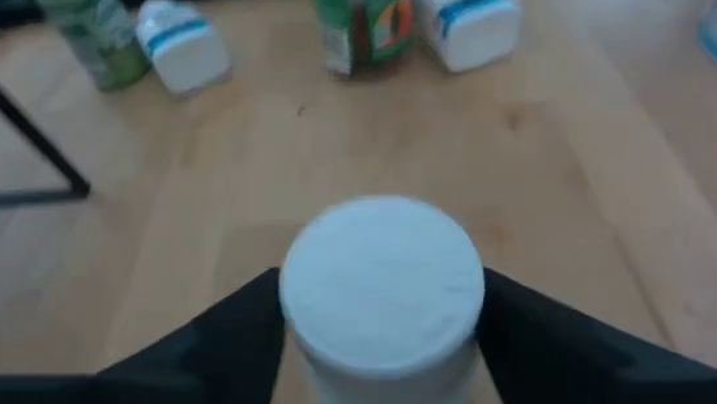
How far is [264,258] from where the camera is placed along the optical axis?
0.209 metres

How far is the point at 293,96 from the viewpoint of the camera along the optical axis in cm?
29.3

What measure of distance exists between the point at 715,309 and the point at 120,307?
25.8 cm

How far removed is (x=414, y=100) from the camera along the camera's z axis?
276mm

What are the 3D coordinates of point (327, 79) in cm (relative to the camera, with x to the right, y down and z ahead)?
(-2.3, -8.7, 30.2)

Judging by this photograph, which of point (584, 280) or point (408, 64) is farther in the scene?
point (408, 64)

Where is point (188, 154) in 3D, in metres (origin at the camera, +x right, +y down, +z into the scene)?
(-0.109, -0.030, 0.266)

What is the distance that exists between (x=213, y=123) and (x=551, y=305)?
10.00 inches

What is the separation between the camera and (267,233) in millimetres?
219

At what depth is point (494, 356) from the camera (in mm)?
93

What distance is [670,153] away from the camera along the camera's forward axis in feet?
0.735

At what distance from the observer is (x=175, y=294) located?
0.657 ft

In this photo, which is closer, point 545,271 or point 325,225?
point 325,225

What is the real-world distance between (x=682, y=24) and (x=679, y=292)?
0.215 metres

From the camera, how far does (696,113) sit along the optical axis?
241 mm

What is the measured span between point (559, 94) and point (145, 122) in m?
0.275

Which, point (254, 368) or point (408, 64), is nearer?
point (254, 368)

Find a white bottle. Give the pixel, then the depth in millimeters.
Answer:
(379,296), 88 millimeters
